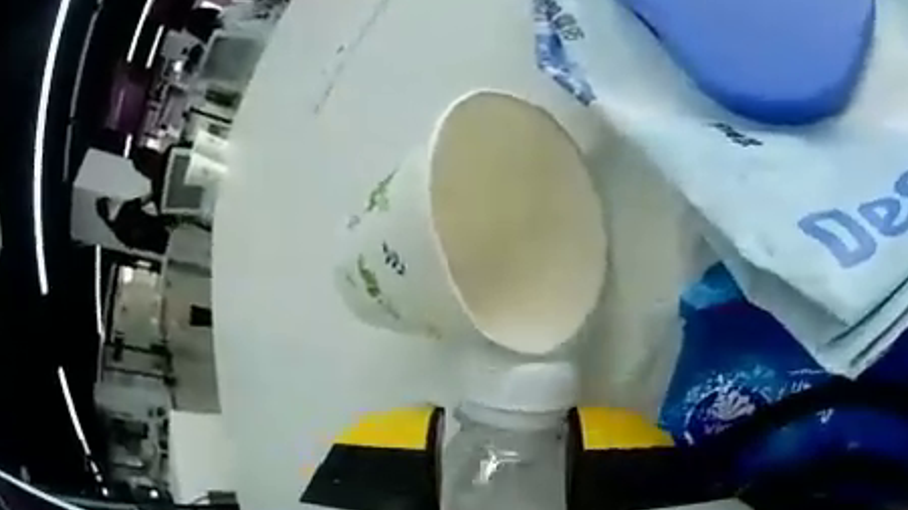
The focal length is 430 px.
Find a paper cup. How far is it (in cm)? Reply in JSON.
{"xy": [473, 242], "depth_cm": 10.2}
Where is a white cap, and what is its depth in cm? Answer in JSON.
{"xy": [535, 386], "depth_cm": 10.3}
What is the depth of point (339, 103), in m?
0.330
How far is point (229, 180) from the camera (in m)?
0.693
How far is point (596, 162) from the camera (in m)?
0.144
